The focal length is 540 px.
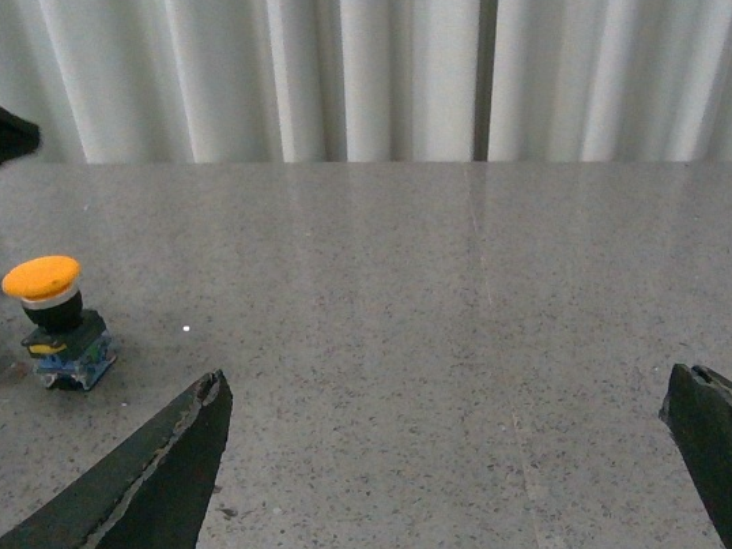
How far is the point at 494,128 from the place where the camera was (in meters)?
0.66

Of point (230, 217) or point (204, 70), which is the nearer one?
point (230, 217)

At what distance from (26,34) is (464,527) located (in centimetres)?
74.1

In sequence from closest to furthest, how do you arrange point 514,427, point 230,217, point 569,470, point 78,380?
point 569,470 < point 514,427 < point 78,380 < point 230,217

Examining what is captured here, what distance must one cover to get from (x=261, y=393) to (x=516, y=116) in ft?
1.56

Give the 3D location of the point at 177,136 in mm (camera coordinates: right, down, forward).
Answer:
(-250, -183, 725)

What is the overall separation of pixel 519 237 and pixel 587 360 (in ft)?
0.57

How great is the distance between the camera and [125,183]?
0.64 m

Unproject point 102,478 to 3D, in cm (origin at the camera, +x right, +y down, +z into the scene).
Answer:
(-3.4, 2.7, 7.2)

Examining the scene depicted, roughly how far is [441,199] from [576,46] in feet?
0.83

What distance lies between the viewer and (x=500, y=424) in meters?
0.31

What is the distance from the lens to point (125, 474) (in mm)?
73

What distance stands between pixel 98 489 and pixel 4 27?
77.6cm

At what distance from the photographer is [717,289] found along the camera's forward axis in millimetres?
415

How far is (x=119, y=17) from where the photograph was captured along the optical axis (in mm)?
643

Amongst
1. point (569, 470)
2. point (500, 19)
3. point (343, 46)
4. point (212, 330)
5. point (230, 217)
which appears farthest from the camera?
point (343, 46)

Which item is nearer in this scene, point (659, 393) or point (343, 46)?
point (659, 393)

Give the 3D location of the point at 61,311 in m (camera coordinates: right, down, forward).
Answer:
(-0.174, 0.021, 0.316)

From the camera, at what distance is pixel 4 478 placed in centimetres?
28.9

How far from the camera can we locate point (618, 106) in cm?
63.5

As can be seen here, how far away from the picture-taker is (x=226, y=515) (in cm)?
26.5

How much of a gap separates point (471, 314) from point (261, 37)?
458 millimetres

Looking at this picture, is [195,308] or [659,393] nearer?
[659,393]
